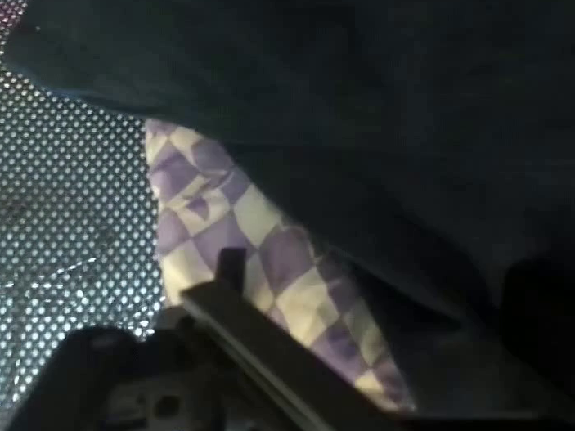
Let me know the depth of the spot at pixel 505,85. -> 0.127 metres
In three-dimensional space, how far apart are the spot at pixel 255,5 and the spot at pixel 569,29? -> 0.065 metres
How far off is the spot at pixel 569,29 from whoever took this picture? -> 0.121 metres
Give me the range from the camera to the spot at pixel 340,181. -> 0.145 metres
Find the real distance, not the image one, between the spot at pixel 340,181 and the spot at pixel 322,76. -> 0.026 metres
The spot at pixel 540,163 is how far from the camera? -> 0.129 metres
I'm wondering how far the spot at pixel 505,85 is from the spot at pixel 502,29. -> 0.012 metres
